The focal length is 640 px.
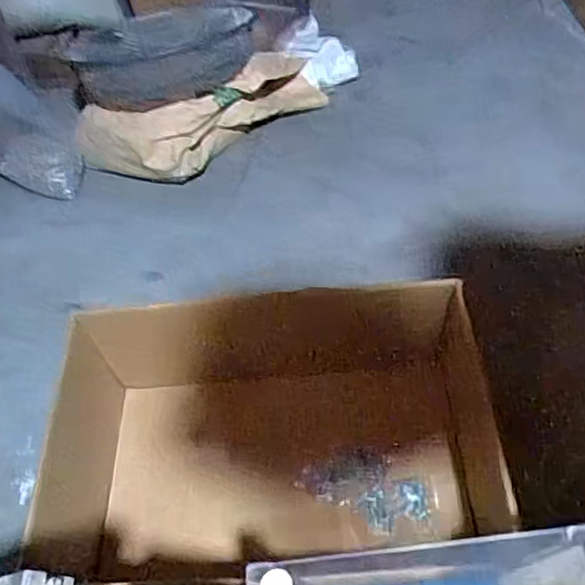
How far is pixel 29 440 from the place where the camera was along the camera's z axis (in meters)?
1.020

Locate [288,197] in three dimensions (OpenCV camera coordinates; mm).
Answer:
(-9, -202, 1351)

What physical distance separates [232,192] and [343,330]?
1.754 feet

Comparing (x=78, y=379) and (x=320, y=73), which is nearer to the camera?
(x=78, y=379)

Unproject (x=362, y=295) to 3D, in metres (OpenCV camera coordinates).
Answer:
(0.095, 0.005, 0.870)

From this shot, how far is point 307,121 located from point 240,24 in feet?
0.798

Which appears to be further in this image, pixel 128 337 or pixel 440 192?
pixel 440 192

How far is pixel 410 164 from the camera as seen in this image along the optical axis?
1.375 metres

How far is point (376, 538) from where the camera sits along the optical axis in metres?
0.864

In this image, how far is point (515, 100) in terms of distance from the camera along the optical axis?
1.318 metres

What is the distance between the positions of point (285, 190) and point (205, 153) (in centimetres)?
18.3

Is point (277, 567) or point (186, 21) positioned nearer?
point (277, 567)

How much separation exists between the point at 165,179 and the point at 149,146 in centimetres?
7.6

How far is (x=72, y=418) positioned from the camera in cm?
86.2

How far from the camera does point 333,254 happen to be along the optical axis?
50.74 inches

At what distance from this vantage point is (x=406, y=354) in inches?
35.55

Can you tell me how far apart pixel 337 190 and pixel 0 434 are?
0.801 metres

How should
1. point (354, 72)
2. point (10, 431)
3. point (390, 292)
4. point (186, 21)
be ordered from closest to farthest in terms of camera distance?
point (390, 292) < point (10, 431) < point (186, 21) < point (354, 72)

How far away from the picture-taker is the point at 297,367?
3.031ft

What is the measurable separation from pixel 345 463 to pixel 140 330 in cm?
34.8

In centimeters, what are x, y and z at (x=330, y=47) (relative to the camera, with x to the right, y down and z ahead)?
(8.6, -56.2, 146.9)

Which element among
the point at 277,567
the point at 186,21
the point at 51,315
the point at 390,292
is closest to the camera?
the point at 277,567

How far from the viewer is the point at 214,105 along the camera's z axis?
1279 millimetres
